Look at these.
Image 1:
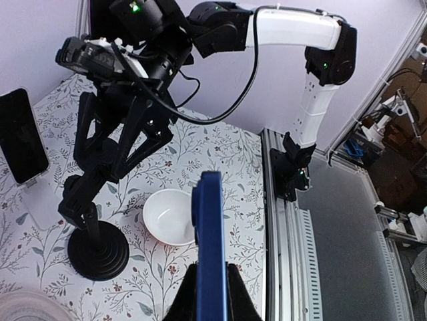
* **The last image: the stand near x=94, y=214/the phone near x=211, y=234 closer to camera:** phone
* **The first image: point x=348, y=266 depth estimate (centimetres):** 49.4
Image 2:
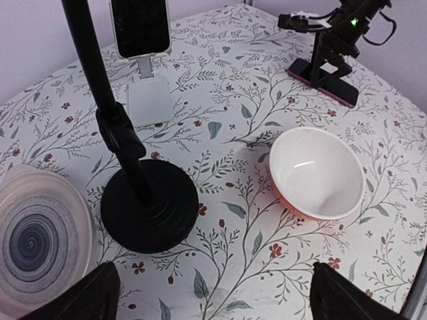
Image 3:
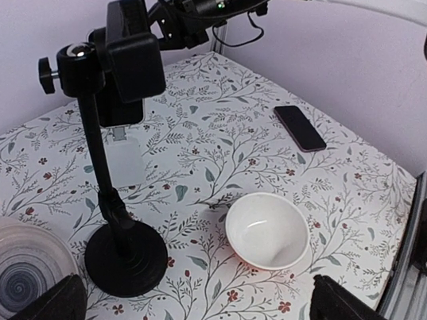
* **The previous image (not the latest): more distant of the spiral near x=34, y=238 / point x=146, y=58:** point x=146, y=58
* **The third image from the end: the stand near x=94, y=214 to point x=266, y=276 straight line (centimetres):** 36.7
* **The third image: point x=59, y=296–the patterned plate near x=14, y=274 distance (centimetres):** 31.1
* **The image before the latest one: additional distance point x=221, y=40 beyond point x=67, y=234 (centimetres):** 25.7
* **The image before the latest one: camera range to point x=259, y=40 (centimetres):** 49.4
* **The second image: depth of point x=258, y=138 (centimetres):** 32.6
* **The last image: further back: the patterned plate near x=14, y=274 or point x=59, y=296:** patterned plate near x=14, y=274
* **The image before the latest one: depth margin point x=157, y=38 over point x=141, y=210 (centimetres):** 4.1
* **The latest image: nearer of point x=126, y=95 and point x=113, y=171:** point x=126, y=95
